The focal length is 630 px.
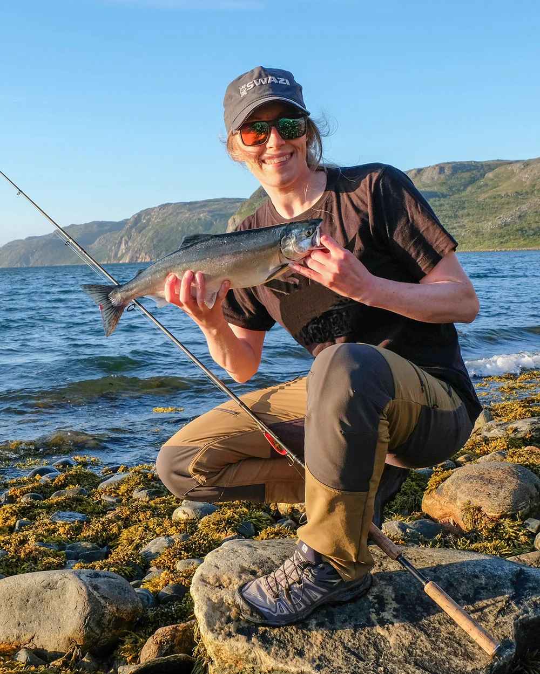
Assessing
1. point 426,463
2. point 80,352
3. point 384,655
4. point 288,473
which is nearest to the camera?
point 384,655

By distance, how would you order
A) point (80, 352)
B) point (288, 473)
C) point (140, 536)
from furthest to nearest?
point (80, 352), point (140, 536), point (288, 473)

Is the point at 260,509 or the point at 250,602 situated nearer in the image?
the point at 250,602

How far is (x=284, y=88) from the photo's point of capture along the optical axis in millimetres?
4055

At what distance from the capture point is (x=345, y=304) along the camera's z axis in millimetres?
4008

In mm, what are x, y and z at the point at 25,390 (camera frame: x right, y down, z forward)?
(-5226, 1149, 13391)

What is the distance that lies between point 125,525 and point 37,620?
2500 mm

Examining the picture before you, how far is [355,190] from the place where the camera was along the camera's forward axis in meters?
3.97

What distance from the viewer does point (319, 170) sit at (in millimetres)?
4363

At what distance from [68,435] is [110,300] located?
20.0 ft

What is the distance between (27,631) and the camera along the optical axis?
3717mm

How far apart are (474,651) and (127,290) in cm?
317

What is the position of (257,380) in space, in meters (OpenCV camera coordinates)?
(-0.28, 0.98, 13.96)

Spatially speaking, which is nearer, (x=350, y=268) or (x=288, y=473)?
(x=350, y=268)

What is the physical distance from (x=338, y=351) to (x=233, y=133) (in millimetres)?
1904

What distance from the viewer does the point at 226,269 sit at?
13.4 feet

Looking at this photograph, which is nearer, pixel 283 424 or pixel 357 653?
pixel 357 653

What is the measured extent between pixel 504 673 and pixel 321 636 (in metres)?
0.90

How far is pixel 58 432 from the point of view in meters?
10.4

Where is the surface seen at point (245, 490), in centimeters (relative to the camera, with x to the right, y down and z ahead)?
(-17, 107, 436)

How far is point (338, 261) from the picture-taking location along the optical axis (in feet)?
10.8

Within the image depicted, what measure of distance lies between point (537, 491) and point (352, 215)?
3239 mm

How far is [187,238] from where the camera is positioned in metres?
4.25
